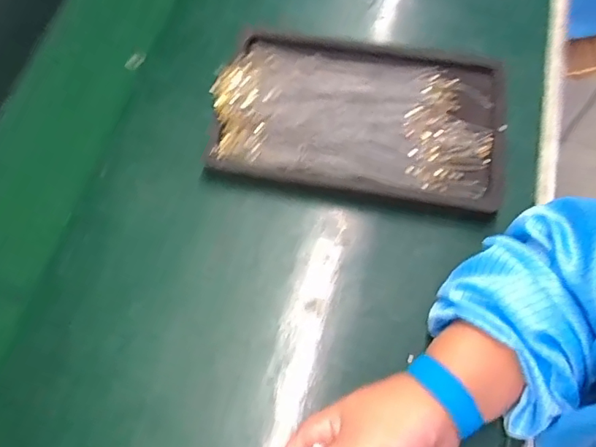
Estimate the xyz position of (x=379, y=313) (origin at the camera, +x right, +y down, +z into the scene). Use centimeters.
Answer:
(6.3, 7.0, 40.2)

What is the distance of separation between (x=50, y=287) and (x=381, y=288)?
265mm

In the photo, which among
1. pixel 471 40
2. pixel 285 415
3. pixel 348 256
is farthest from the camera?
pixel 471 40

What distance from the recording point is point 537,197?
441 millimetres

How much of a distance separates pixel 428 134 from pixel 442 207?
64 millimetres

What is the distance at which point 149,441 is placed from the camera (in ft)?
1.24

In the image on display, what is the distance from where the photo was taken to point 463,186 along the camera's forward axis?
0.43 metres

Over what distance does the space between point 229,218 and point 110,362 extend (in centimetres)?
14.8

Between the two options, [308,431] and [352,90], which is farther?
[352,90]

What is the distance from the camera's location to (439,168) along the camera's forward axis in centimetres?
43.1

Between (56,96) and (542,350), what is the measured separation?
477mm

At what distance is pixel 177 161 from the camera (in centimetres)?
46.8

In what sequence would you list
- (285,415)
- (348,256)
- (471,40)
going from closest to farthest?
(285,415) → (348,256) → (471,40)

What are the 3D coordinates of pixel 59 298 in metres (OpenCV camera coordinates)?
(-0.191, 0.060, 0.416)

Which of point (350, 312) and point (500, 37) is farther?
point (500, 37)

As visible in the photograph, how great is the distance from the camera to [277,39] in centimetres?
48.6

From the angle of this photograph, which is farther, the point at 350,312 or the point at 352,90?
the point at 352,90

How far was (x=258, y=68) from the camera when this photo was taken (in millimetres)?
458

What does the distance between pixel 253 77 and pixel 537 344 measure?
1.004 ft

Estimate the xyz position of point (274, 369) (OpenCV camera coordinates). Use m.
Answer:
(-0.017, 0.111, 0.395)

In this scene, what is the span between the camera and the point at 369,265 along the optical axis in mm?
418

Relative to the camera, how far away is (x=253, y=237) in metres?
0.44

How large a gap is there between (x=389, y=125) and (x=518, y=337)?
205mm
